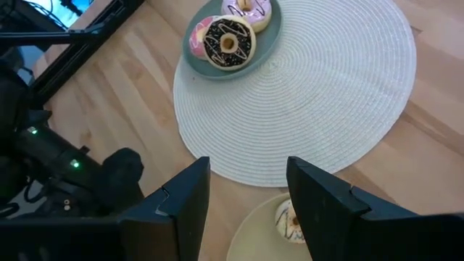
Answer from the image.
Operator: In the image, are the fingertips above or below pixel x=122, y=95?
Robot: below
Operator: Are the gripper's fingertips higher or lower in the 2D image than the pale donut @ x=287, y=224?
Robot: higher
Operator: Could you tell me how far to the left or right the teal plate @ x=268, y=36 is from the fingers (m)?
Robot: right by 0.050
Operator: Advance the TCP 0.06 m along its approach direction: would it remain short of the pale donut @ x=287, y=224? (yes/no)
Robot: yes
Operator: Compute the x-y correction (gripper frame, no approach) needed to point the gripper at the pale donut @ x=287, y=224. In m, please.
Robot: right by 0.053; down by 0.139
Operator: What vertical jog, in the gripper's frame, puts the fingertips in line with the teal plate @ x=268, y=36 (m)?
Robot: up by 0.063
